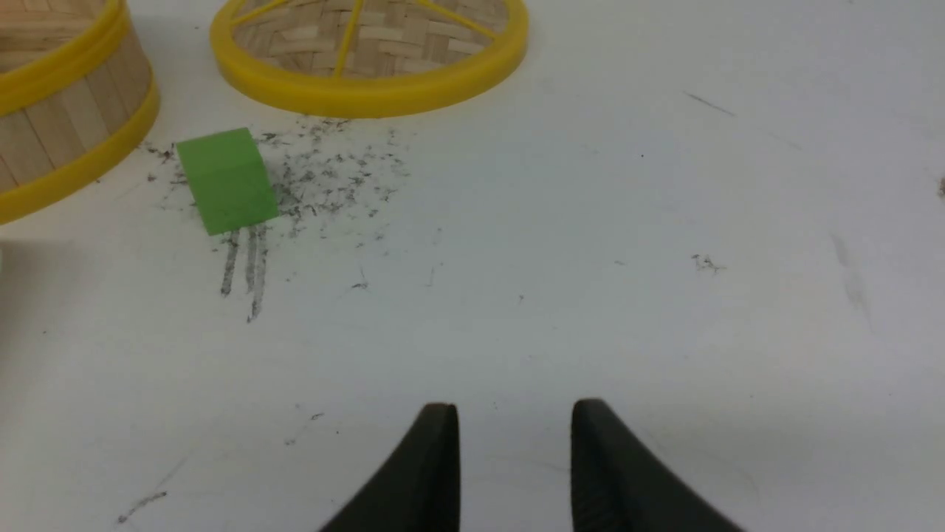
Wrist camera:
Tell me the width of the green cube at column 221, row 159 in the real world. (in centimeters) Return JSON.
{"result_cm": 3.6}
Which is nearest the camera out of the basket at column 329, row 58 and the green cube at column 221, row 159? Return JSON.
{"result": "green cube"}
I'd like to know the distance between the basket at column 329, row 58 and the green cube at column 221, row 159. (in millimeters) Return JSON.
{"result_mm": 135}
